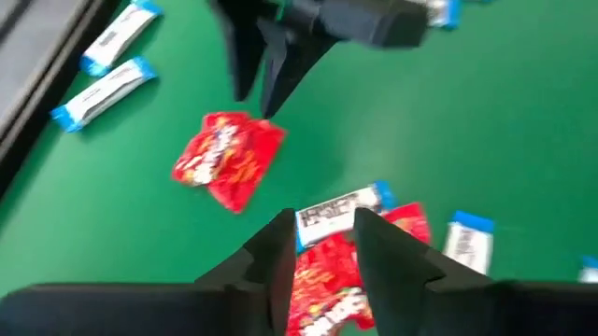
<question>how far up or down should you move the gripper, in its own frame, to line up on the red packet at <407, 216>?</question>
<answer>Down: 6.0 cm</answer>
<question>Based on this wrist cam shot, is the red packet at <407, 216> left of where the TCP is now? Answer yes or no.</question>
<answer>No</answer>
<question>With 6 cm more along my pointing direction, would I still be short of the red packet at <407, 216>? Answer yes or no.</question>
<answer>Yes</answer>
